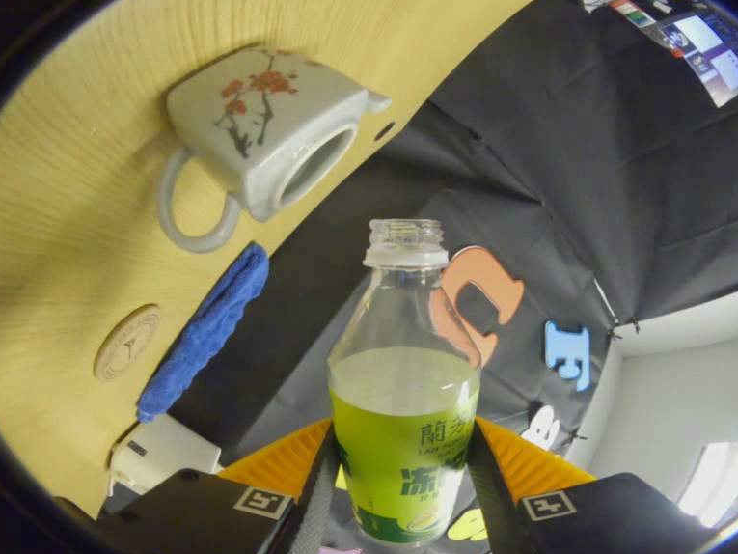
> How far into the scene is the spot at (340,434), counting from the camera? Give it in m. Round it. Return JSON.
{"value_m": 0.11}
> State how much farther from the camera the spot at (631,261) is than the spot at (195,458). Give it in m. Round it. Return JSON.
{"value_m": 0.53}
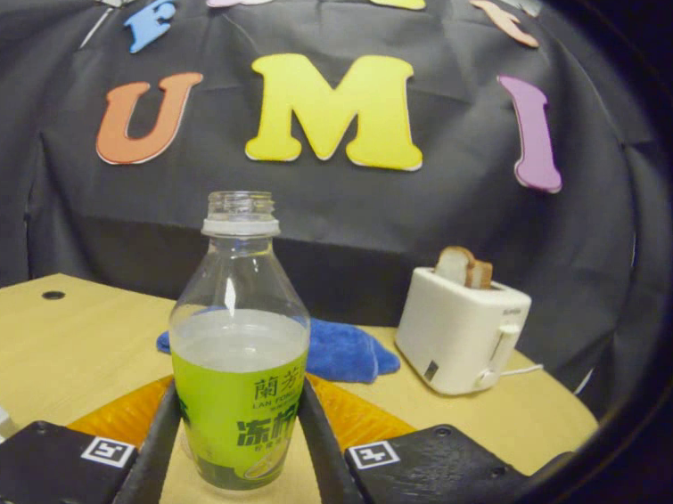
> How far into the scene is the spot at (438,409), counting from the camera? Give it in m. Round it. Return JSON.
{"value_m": 0.31}
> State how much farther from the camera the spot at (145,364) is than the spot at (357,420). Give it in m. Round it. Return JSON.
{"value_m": 0.19}
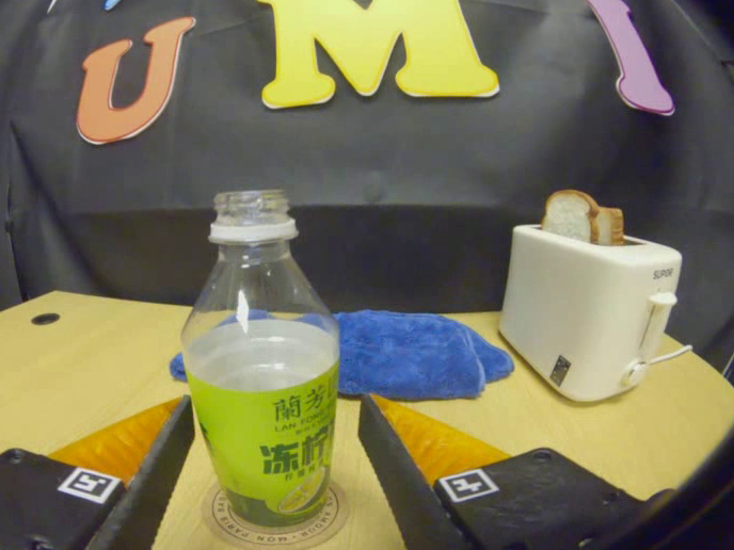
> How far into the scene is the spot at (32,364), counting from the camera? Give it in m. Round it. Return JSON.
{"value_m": 0.26}
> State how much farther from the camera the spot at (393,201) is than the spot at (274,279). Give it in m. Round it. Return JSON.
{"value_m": 0.35}
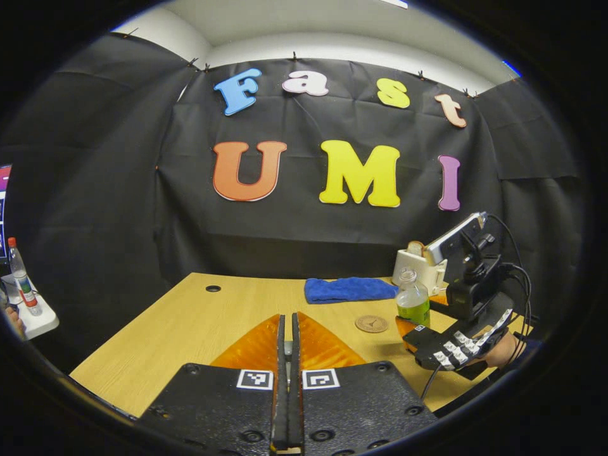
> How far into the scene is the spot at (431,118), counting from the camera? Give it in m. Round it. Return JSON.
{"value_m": 0.75}
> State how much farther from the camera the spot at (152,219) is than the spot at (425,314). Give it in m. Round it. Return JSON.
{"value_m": 0.43}
